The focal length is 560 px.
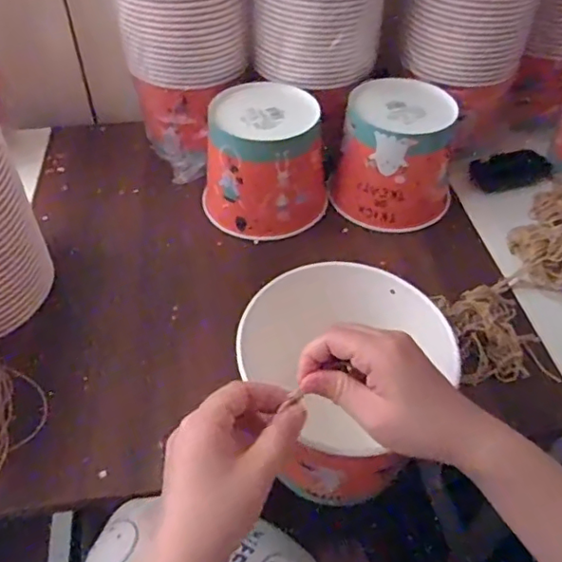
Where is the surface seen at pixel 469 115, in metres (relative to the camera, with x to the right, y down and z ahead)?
(0.266, -0.237, 0.767)

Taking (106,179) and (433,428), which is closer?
(433,428)

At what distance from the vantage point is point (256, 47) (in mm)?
702

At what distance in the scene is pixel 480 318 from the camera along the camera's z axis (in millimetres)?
591

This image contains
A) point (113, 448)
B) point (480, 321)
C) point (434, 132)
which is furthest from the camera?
point (434, 132)

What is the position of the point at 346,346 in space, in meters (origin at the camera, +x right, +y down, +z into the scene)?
(0.040, 0.037, 0.345)

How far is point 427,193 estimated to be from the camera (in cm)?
72.0

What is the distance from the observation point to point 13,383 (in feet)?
1.858

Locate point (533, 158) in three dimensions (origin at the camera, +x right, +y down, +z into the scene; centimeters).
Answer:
(37.8, -18.7, 81.7)

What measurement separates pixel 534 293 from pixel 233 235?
373 millimetres

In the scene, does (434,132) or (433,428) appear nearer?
(433,428)

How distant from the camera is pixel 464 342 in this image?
23.12 inches

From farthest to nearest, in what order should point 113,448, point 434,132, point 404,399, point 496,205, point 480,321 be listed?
1. point 496,205
2. point 434,132
3. point 480,321
4. point 113,448
5. point 404,399

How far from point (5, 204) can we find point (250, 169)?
26.0 centimetres

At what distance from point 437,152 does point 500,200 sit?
14.6 centimetres

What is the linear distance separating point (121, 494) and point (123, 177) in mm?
453

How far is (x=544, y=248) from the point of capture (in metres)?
0.655

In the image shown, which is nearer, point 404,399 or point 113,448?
point 404,399

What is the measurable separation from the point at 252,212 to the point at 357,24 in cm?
25.9

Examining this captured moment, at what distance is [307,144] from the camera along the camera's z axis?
2.170ft

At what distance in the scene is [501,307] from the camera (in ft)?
2.019

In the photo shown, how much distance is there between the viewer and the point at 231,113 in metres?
0.680

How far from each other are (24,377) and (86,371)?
0.193ft
